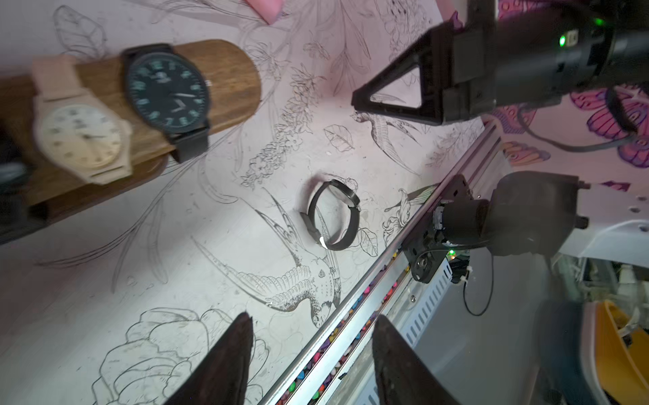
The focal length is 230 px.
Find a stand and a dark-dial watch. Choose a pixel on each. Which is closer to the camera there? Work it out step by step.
Stand: at (225, 81), depth ≈ 14.5 cm
Dark-dial watch: at (167, 95), depth ≈ 12.3 cm
Depths: 12.3 < 14.5
Answer: dark-dial watch
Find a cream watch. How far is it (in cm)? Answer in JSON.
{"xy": [82, 140], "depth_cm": 10.5}
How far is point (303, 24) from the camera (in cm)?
28.7
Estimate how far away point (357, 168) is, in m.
0.306
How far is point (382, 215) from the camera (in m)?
0.319
